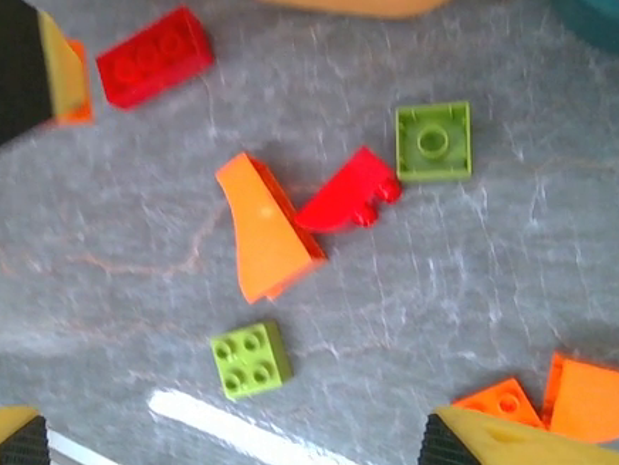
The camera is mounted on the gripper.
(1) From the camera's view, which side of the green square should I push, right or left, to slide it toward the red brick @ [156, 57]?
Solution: right
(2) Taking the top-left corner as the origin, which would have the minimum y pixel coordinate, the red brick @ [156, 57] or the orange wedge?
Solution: the red brick
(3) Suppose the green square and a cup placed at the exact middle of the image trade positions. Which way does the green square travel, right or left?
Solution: left
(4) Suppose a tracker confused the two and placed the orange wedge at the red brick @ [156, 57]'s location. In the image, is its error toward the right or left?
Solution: left
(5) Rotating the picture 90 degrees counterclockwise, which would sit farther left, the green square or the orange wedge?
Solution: the green square
